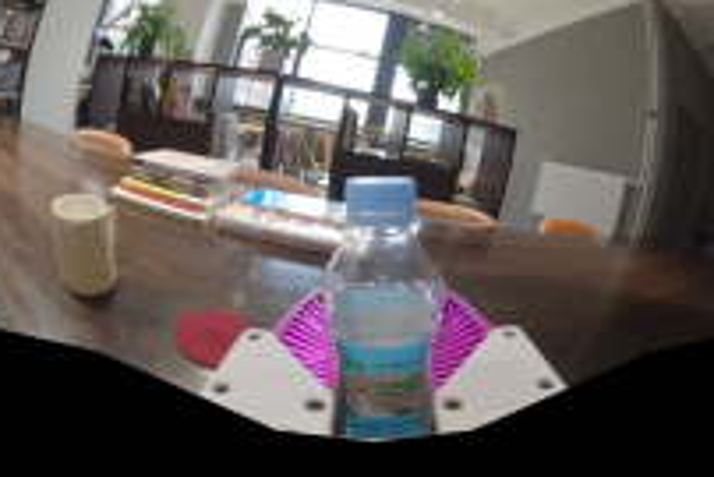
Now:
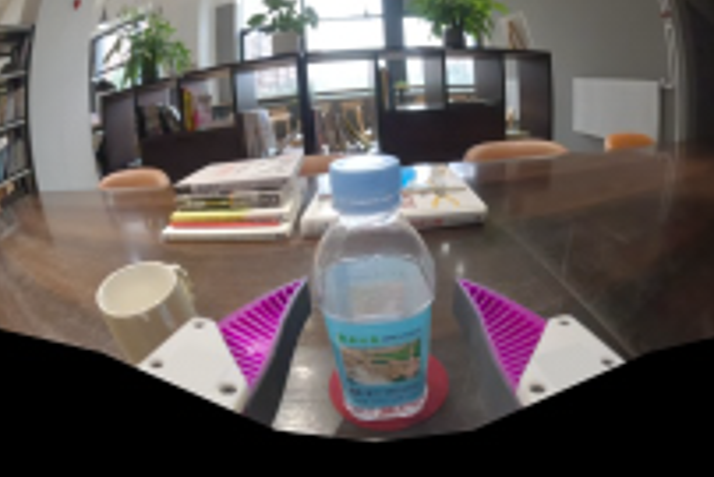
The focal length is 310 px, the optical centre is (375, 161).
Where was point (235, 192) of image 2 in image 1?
[175, 176]
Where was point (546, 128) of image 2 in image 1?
[496, 201]
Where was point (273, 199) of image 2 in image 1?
[203, 192]
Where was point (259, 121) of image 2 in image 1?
[228, 126]
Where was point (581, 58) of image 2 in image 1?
[556, 142]
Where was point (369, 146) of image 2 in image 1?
[320, 177]
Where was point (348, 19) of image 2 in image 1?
[345, 52]
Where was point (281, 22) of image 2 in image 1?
[274, 40]
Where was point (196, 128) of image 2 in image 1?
[170, 114]
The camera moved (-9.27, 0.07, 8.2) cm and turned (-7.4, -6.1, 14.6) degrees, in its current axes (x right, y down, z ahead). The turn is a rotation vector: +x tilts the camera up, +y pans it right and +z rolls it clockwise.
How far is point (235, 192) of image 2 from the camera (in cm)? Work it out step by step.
In image 1: (175, 176)
Lens distortion: too large to triangulate
Estimated depth ~ 49.1 cm
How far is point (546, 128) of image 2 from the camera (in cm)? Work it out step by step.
In image 1: (496, 201)
Lens distortion: too large to triangulate
Estimated depth ~ 184.2 cm
